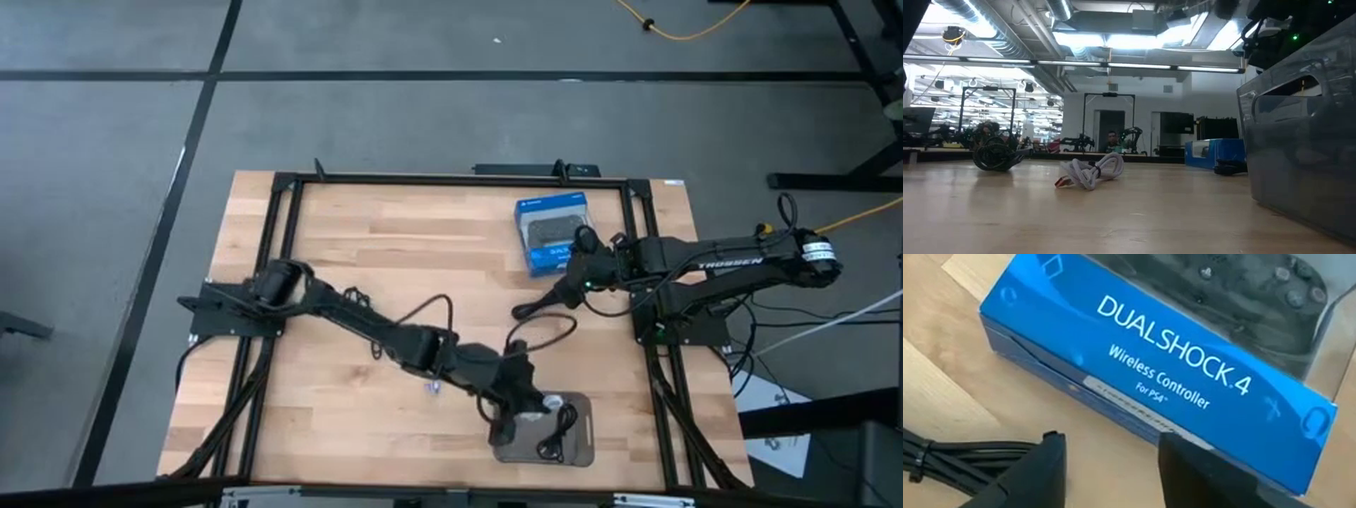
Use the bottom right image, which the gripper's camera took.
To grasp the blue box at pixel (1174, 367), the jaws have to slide right.
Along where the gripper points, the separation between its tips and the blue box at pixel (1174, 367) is 70 millimeters.
